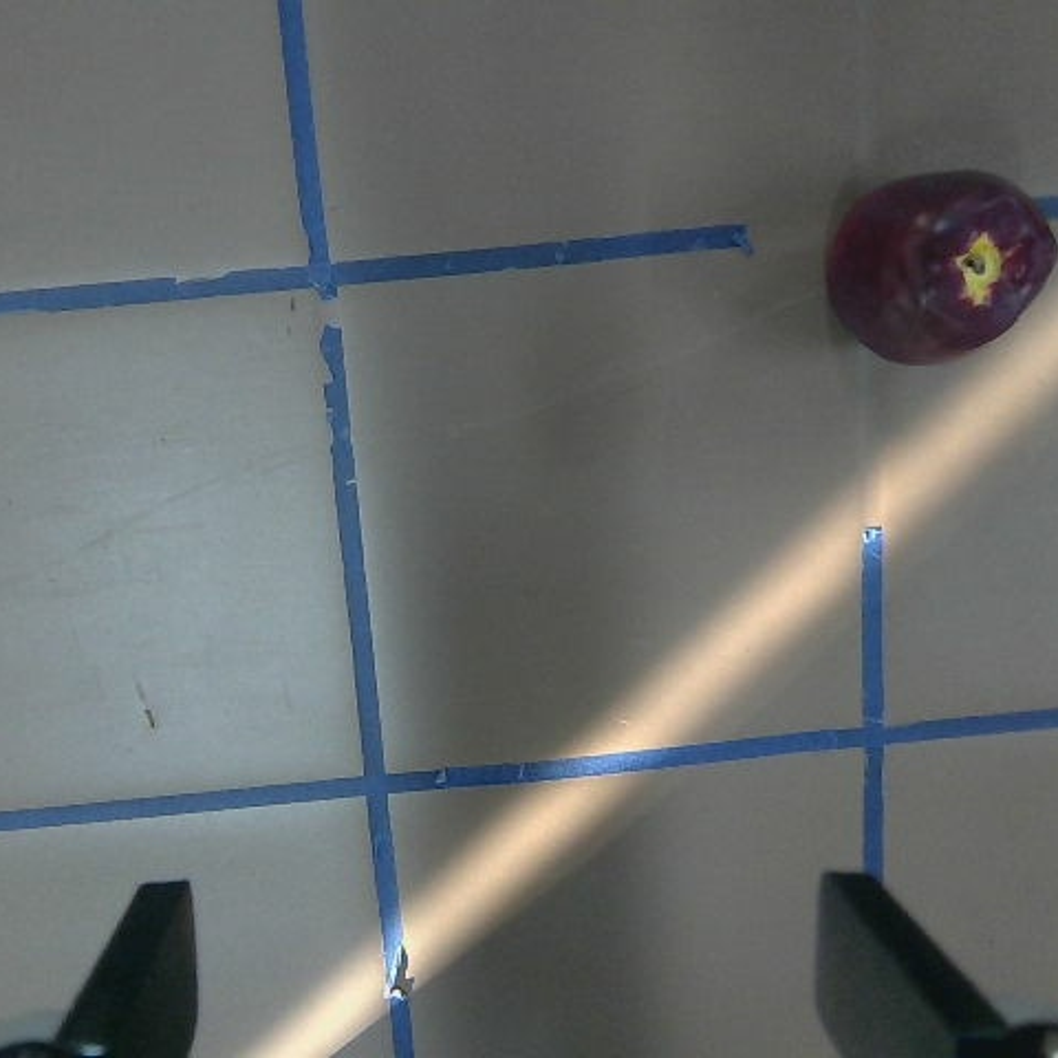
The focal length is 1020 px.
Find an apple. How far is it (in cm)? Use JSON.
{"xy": [940, 254], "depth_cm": 37.8}
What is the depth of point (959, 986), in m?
0.113
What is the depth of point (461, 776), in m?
0.492
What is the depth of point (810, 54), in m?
0.432
